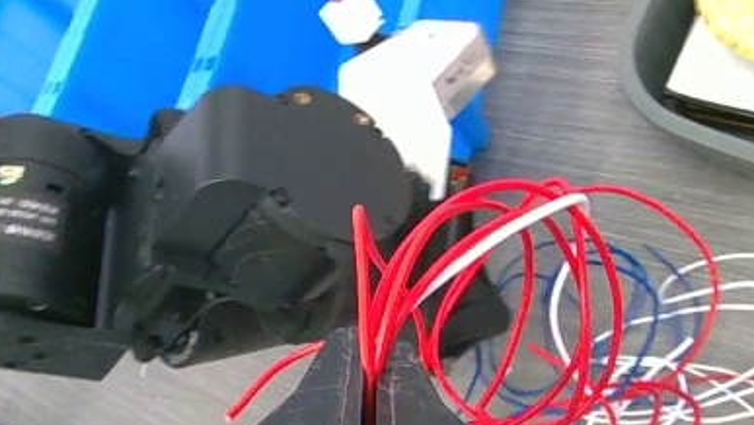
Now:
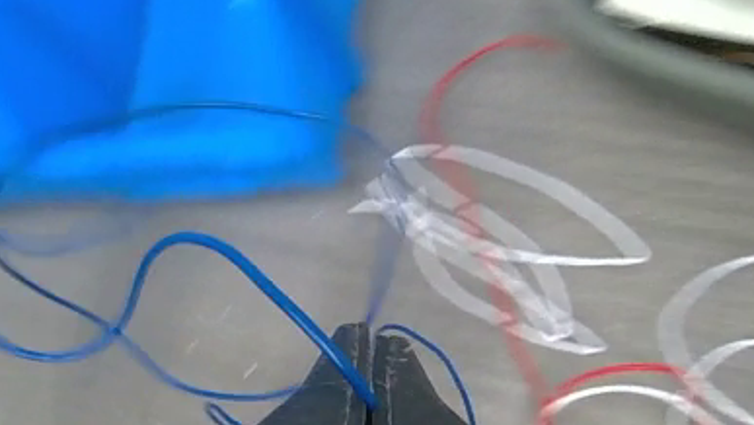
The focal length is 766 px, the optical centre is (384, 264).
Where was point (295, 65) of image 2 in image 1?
hidden
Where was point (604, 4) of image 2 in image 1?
[665, 87]
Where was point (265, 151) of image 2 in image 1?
hidden
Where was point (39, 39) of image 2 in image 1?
hidden
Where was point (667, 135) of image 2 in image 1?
[716, 190]
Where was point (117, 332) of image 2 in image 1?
hidden
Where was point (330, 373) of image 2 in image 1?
on the gripper
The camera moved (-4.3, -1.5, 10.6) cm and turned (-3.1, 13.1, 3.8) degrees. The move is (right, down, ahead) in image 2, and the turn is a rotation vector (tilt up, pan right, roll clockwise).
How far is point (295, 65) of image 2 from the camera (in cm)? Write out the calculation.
In image 1: hidden, so can't triangulate
Depth by eye ≈ 29.5 cm
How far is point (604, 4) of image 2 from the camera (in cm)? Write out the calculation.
In image 1: (665, 87)
Lens distortion: small
With the camera's turn undone = (665, 87) rotated by (3.1, -13.1, -3.8) degrees = (468, 41)
Shift in x = 468 − 604 = -136 px
Pixels from centre = 468 − 384 = 84 px
Depth = (focal length × move right − pixels from centre × move ahead) ÷ shift = (766 × (-4.3) − 84 × 10.6) ÷ (-136) = (-3293.8 − 890.4) ÷ (-136) = -4184.2 ÷ (-136) = 30.8 cm
